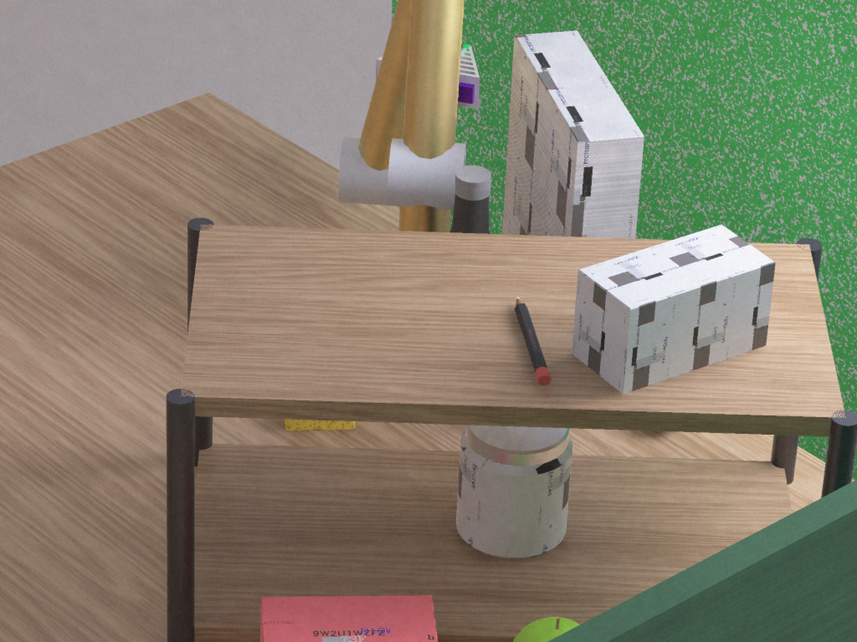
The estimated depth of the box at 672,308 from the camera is 2.33 m.
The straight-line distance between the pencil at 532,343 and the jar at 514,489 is 0.15 m.
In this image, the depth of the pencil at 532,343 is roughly 2.38 m.
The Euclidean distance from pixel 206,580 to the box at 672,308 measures 0.44 m.
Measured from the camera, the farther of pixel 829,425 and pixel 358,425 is pixel 358,425.
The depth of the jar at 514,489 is 2.48 m.
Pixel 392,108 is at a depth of 2.75 m.
